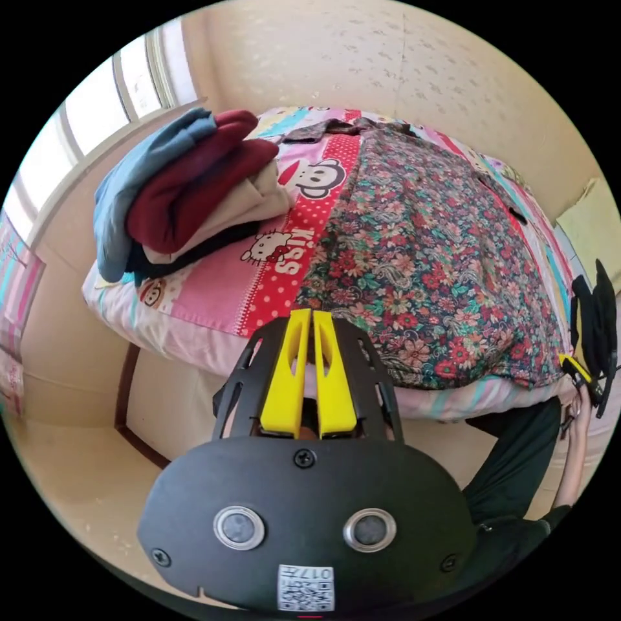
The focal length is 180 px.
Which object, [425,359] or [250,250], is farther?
[250,250]

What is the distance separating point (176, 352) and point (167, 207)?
0.802 feet

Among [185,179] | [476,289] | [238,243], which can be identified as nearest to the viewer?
[185,179]

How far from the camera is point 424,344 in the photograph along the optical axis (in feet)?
0.751

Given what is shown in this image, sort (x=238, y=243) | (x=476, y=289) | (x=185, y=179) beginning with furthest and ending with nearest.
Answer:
(x=238, y=243), (x=476, y=289), (x=185, y=179)

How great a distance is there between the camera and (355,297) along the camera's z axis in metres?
0.264

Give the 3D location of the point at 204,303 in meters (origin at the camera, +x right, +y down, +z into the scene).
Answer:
(-0.177, -0.024, 0.267)

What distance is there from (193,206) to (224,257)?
0.388ft

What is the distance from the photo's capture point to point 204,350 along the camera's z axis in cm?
26.3

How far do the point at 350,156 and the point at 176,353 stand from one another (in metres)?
0.726

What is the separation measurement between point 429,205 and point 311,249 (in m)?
0.338

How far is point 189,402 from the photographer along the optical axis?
0.904 metres

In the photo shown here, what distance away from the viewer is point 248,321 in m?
0.256

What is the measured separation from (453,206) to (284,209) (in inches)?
18.39

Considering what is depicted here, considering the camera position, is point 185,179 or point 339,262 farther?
point 339,262

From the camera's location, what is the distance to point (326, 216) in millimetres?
345

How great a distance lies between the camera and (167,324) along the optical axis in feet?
0.859

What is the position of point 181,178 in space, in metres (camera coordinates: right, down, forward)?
(-0.170, -0.179, 0.156)

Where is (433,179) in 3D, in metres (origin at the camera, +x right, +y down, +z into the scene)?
(0.398, -0.457, 0.423)

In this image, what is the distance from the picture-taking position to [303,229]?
0.338 meters

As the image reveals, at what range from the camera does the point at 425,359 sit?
0.724 feet

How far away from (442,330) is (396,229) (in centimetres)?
20.5
